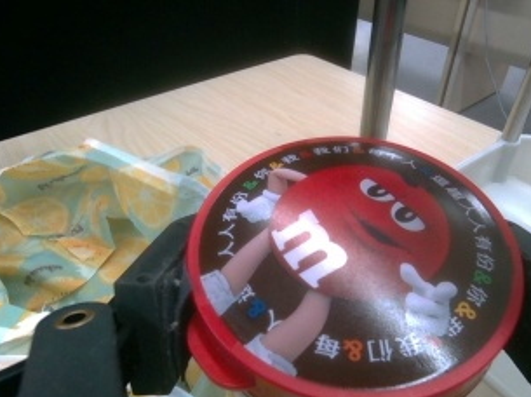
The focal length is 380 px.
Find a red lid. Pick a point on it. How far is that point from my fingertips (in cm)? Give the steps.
Where the fingertips would meet: at (333, 231), depth ≈ 11.2 cm
Red lid: at (354, 255), depth ≈ 7.6 cm
Ahead = object depth - fingertip depth = 7.6 - 11.2 = -3.6 cm
Right of the fingertips ≈ 0.1 cm
Down from the fingertips ≈ 0.3 cm
Total distance = √(ahead² + right² + down²) = √((-3.6)² + 0.1² + 0.3²) = 3.6 cm
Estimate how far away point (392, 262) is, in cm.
7.5
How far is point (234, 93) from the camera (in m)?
0.515
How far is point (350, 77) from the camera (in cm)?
55.8
